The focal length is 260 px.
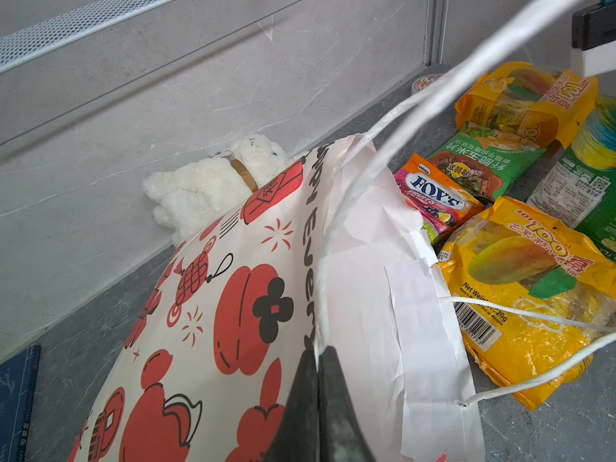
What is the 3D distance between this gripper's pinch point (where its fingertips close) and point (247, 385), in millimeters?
47

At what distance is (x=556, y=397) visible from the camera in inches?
9.03

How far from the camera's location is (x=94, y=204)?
41.0 centimetres

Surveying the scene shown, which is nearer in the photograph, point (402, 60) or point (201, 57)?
point (201, 57)

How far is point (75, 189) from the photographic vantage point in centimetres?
38.7

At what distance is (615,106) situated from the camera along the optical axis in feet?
0.734

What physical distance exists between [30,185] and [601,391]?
2.197 ft

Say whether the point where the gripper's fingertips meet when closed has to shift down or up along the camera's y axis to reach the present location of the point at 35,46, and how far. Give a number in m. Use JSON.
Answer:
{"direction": "up", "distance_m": 0.196}

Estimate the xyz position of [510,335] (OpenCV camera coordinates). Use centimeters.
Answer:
(17.5, 8.4, 21.8)

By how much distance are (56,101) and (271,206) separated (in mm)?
354

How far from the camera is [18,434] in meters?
0.338

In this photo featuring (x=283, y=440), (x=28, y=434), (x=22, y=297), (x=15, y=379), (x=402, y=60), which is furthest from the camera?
(x=402, y=60)

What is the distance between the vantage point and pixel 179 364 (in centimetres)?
16.5

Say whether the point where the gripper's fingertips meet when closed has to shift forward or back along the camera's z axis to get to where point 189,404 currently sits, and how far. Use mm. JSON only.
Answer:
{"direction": "forward", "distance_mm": 49}

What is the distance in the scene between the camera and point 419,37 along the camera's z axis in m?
0.622

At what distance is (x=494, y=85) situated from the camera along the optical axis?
406 mm

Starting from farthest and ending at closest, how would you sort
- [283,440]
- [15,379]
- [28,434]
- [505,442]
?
[15,379] → [28,434] → [505,442] → [283,440]

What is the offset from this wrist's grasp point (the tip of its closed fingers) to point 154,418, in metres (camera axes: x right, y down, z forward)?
(-0.091, 0.054, 0.061)

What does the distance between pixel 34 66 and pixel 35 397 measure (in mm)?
392

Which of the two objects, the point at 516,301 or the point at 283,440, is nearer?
the point at 283,440

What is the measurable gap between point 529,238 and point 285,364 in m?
0.282

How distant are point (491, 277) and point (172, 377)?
10.77 inches

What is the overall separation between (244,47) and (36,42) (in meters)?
0.262

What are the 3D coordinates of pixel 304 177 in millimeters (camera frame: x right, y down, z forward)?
(-2, -33, 169)

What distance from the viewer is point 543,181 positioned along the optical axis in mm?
310

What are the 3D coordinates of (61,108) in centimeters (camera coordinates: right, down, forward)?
(-31.3, -14.6, 33.7)

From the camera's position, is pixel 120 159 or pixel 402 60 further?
pixel 402 60
